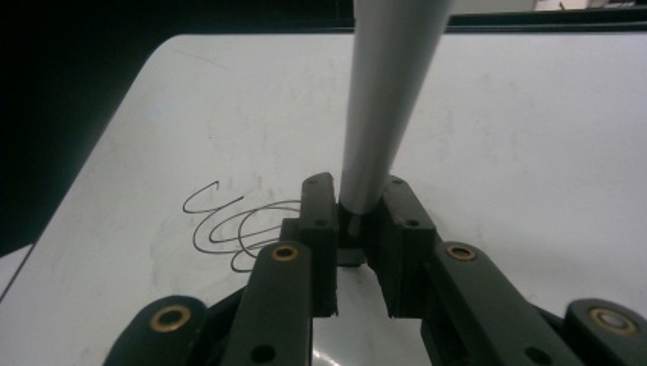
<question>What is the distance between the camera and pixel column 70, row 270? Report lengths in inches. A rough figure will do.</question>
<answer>8</answer>
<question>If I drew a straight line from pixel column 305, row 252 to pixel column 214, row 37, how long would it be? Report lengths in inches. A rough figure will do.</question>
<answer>8</answer>
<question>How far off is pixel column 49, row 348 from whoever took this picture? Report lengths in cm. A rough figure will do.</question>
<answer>19</answer>
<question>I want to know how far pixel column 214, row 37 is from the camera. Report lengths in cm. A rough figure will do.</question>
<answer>23</answer>
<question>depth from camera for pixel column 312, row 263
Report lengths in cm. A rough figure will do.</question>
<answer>7</answer>
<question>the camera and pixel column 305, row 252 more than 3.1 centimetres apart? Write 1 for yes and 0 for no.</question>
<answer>1</answer>
